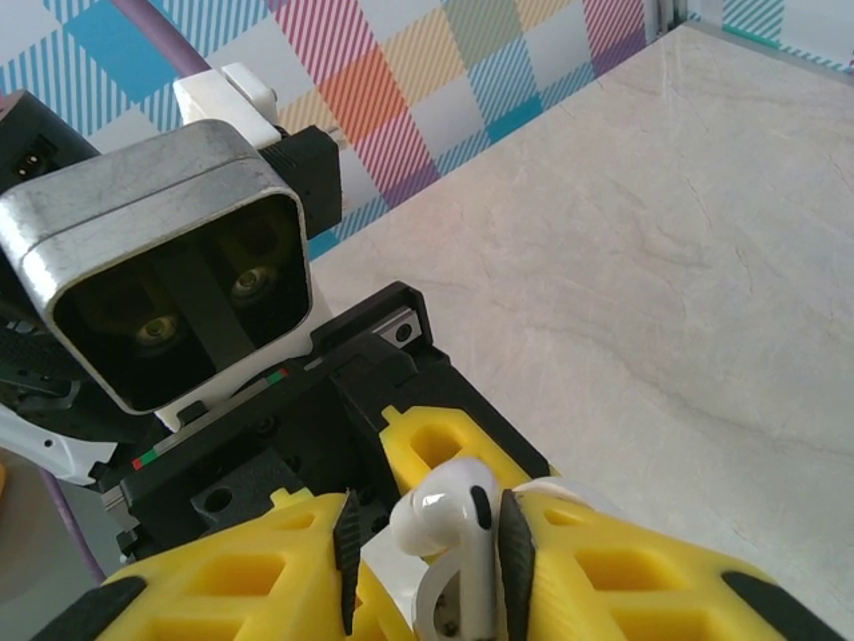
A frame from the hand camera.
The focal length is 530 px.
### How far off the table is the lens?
The camera is at 41.3 cm.

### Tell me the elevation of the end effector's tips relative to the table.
The tips are 32.5 cm up.

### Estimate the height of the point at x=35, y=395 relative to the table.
It's 30.0 cm up.

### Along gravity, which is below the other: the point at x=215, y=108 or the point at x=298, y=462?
It's the point at x=298, y=462.

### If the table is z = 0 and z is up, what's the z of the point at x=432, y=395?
Its height is 31.0 cm.

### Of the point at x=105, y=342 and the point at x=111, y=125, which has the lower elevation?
The point at x=111, y=125 is lower.

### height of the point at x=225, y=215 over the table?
It's 37.4 cm up.

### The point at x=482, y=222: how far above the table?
It's 0.0 cm up.

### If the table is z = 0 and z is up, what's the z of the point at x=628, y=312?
Its height is 0.0 cm.

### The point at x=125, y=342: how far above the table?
It's 36.7 cm up.

